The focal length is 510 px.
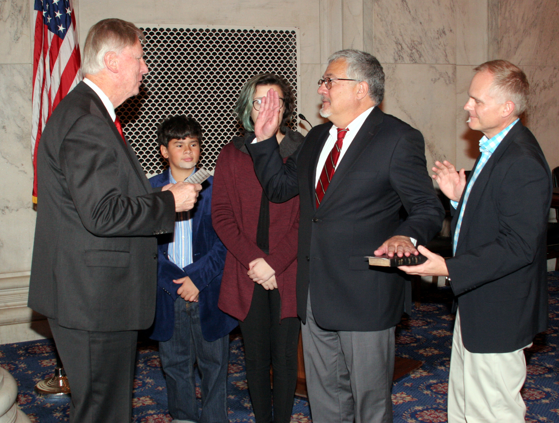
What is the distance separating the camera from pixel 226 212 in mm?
2752

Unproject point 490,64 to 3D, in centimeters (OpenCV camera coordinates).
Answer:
(91, -63, 220)

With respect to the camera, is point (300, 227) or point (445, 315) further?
point (445, 315)

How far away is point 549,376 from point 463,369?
1.80 m

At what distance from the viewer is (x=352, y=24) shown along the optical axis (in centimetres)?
507

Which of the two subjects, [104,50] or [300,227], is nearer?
[104,50]

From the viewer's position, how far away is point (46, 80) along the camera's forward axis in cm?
382

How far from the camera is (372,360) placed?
88.6 inches

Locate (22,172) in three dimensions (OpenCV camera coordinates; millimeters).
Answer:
(-2211, -332, 4398)

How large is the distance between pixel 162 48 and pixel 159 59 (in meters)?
0.11

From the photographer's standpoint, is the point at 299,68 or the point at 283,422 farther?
the point at 299,68

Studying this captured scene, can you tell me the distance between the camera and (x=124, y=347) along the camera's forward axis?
2104 mm

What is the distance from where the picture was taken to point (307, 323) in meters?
2.44

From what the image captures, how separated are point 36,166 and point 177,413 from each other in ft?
7.23

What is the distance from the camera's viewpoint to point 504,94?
7.01ft

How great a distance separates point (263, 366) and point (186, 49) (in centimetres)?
327

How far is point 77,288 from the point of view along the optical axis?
199 cm

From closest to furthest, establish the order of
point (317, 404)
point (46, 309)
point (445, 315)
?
point (46, 309), point (317, 404), point (445, 315)

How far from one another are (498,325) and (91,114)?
5.96 feet

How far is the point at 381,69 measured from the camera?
7.84 feet

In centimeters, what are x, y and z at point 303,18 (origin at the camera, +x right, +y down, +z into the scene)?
(24, -191, 507)

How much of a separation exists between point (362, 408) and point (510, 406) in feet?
2.01

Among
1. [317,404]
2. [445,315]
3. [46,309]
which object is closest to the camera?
[46,309]
